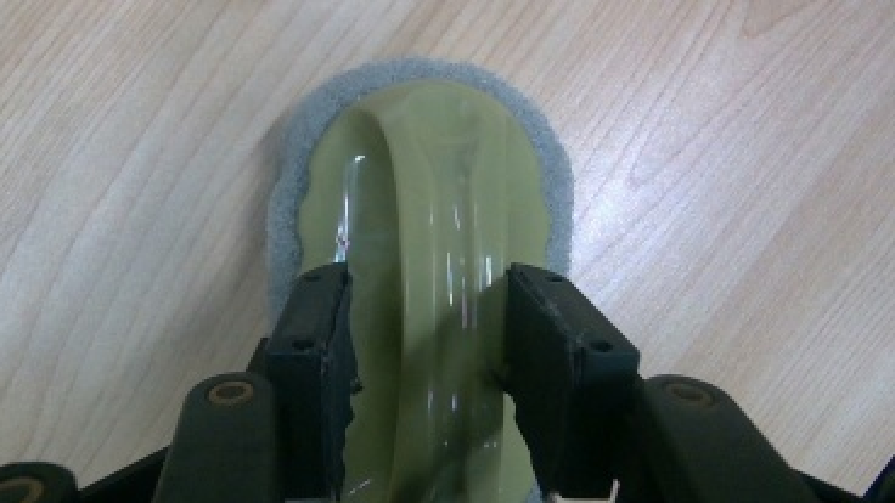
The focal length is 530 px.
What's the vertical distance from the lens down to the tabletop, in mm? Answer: 157
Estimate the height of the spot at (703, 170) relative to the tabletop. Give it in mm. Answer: 0
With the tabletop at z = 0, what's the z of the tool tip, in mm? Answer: 44
